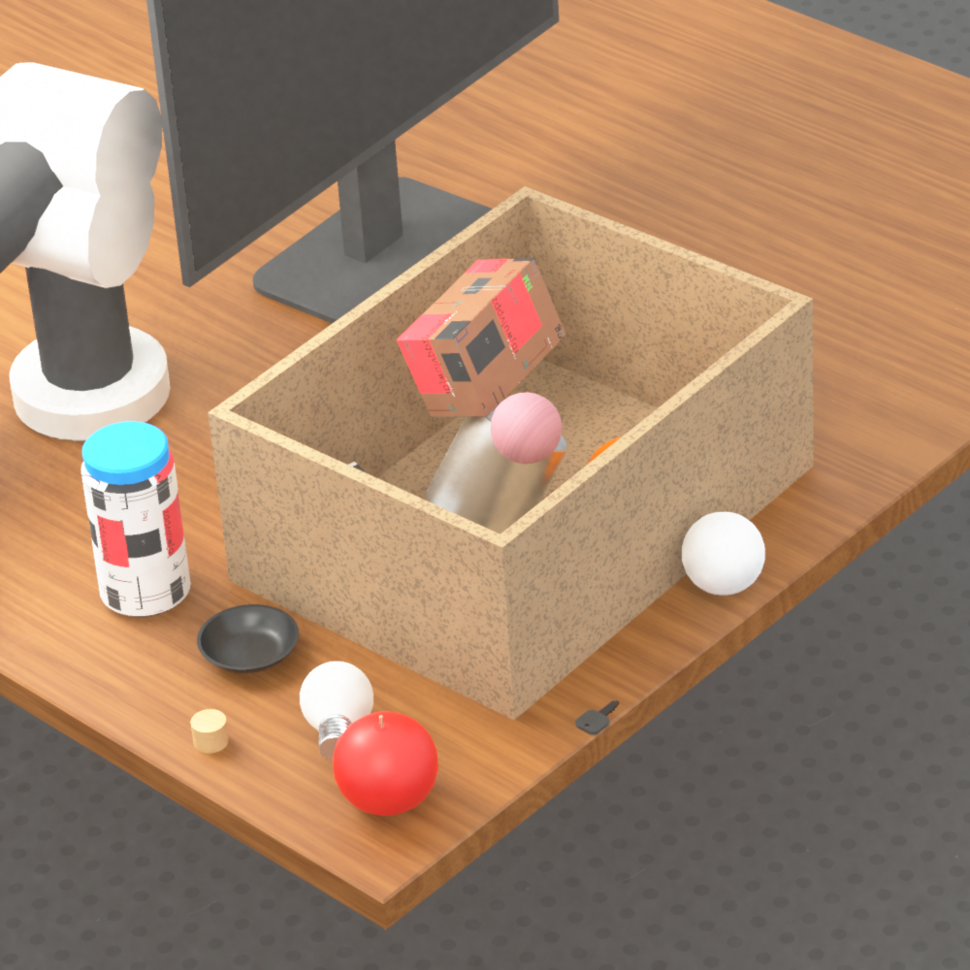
How far off is the box seen at (481, 338) from whoever took this picture? Roughly is fine.
Answer:
3.0 m, roughly.
How long would a straight line from the ball seen at (526, 428) to the bowl seen at (247, 638) be? Roughly is fine.
Answer:
0.3 m or so.
What depth does the camera see the jar seen at (135, 519) at? Roughly is fine.
Answer:
Its depth is about 2.9 m.
